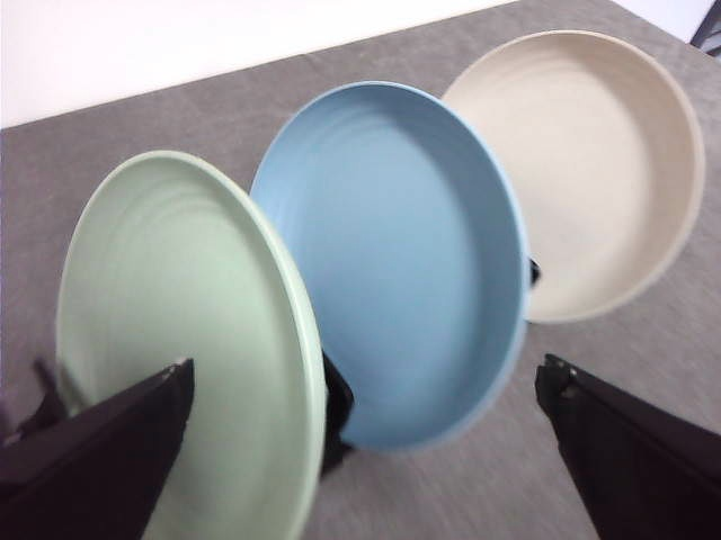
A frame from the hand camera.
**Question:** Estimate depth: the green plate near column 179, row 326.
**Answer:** That's 0.254 m.

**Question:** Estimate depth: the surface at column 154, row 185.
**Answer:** That's 0.250 m.

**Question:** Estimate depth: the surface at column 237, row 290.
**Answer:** That's 0.226 m.

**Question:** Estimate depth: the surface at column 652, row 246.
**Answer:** That's 0.331 m.

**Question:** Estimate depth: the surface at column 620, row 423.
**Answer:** That's 0.099 m.

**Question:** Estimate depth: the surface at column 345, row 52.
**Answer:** That's 0.630 m.

